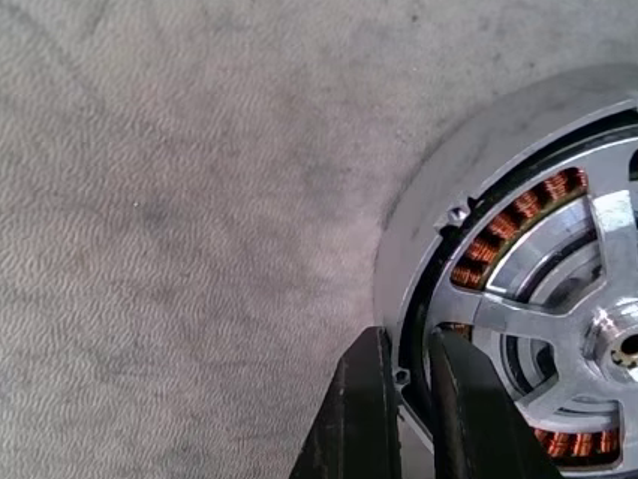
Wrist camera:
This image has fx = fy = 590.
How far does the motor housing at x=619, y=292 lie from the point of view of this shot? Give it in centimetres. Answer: approx. 10.0 centimetres
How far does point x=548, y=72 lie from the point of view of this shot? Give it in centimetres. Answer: approx. 12.2 centimetres
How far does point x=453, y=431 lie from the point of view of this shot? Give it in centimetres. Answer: approx. 7.4 centimetres
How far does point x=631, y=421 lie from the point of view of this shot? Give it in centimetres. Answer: approx. 11.2 centimetres
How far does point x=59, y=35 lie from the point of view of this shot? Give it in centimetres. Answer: approx. 9.3 centimetres
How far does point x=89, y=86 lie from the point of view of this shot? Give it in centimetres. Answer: approx. 9.6 centimetres
